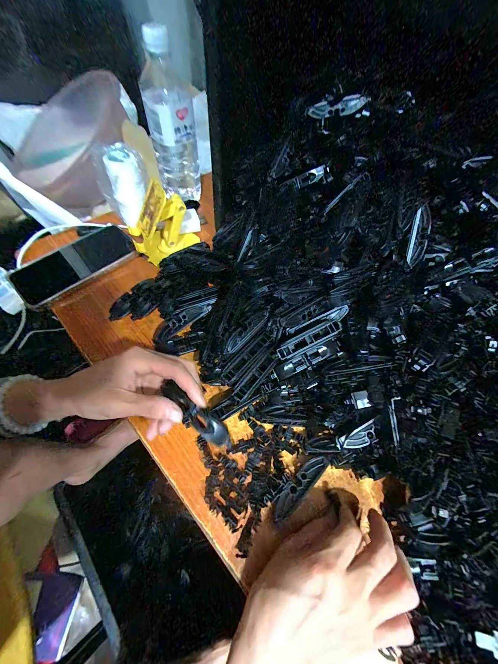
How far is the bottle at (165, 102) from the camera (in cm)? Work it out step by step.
Edges: (147, 22), (189, 203)
True size ≈ 29.3 cm
Apparent size = √((189 - 147)² + (203 - 22)²) = 186 px
Focal length ≈ 250 px
Distance = focal length × true size / apparent size = 250 × 29.3 / 186 = 39.4 cm
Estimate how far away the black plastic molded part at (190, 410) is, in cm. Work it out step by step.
Edges: (162, 384), (230, 446)
True size ≈ 8.2 cm
Apparent size = √((230 - 162)² + (446 - 384)²) = 92 px
Distance = focal length × true size / apparent size = 250 × 8.2 / 92 = 22.3 cm
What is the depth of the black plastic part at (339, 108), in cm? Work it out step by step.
Edges: (306, 113), (370, 101)
True size ≈ 8.8 cm
Apparent size = √((370 - 306)² + (113 - 101)²) = 65 px
Distance = focal length × true size / apparent size = 250 × 8.8 / 65 = 33.8 cm
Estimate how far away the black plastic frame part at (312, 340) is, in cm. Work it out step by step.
Edges: (278, 354), (341, 324)
True size ≈ 7.9 cm
Apparent size = √((341 - 278)² + (354 - 324)²) = 70 px
Distance = focal length × true size / apparent size = 250 × 7.9 / 70 = 28.2 cm
